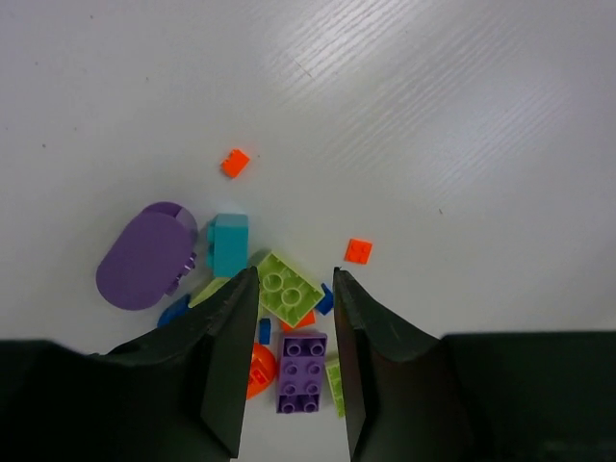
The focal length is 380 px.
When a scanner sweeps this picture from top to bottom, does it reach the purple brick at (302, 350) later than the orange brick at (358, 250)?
yes

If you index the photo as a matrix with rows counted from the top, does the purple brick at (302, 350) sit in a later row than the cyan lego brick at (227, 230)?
yes

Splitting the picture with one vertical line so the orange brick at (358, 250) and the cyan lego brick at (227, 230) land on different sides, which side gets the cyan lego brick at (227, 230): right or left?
left

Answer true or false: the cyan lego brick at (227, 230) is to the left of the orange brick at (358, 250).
true

